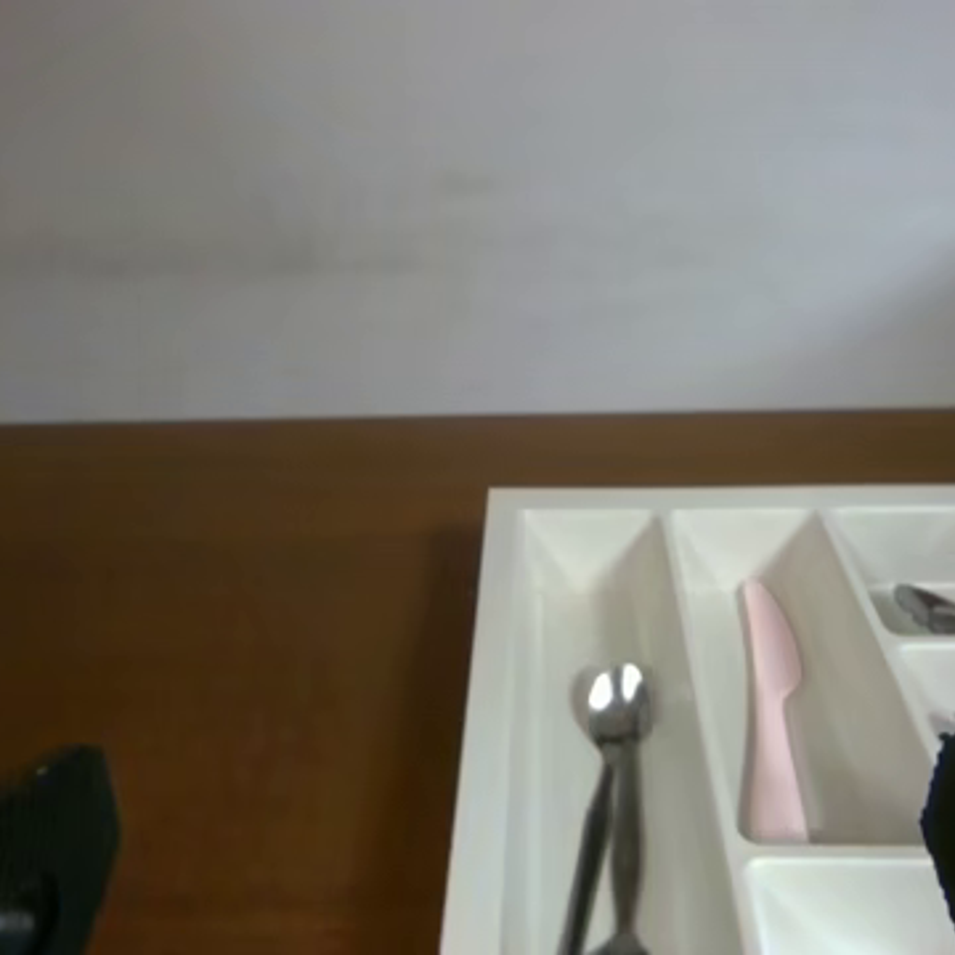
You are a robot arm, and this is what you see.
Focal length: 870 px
(1) how far is the tray at pixel (616, 566) in front of gripper along the direction its pointing
Reply in plain English.
Solution: I'd say 32.3 cm.
(2) How far is the pink knife at pixel (775, 823) from the tool's pointing line, up or down, in the wrist camera image? Reply in plain English.
Solution: 19.5 cm down in the tool frame.
(3) What's the left/right, up/down, in/out move that gets the jaws onto the spoon handle at pixel (598, 813)? Reply in plain English.
Solution: That's 2.9 cm right, 20.2 cm down and 18.3 cm forward.
